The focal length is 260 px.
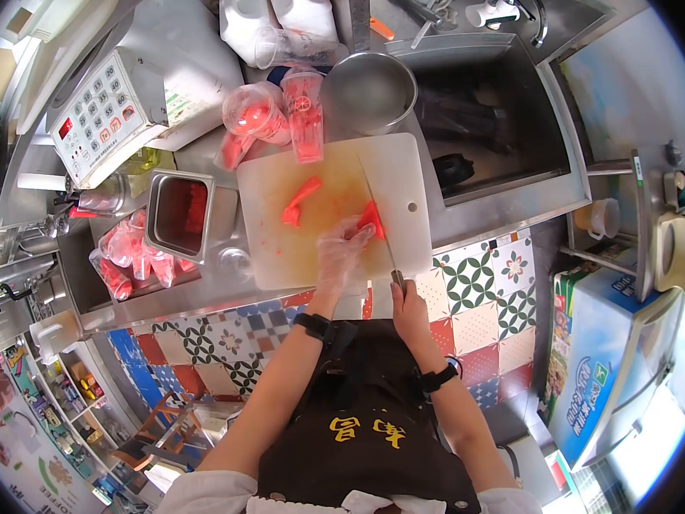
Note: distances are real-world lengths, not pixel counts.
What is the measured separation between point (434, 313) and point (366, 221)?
3.763 feet

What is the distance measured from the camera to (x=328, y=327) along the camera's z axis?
412 millimetres

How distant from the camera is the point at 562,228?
4.046ft

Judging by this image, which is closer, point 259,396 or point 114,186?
point 259,396

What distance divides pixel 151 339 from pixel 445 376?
247.1 cm

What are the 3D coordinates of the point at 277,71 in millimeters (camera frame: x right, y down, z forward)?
(-140, -413, 466)

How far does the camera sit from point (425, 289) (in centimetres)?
140.2

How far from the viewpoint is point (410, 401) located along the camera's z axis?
423 mm

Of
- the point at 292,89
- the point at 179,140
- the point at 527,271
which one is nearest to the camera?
the point at 292,89

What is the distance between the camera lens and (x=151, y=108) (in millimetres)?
210

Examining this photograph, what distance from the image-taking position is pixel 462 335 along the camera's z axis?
1461 millimetres

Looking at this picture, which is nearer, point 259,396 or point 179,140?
point 259,396

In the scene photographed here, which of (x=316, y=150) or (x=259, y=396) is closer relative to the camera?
(x=259, y=396)

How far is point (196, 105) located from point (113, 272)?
659 millimetres

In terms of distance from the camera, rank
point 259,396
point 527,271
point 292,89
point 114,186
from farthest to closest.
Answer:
point 527,271 → point 114,186 → point 292,89 → point 259,396

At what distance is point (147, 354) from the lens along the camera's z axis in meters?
1.93

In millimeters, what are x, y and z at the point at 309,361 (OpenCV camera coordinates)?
(-51, 166, 391)

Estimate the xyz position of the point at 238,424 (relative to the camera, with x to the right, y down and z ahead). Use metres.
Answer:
(-0.134, 0.225, 0.278)

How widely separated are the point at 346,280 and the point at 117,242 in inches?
21.60

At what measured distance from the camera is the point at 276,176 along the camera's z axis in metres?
0.52

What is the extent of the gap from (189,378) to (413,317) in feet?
7.47

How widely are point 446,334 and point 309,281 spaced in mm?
1224

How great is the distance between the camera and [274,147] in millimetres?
545
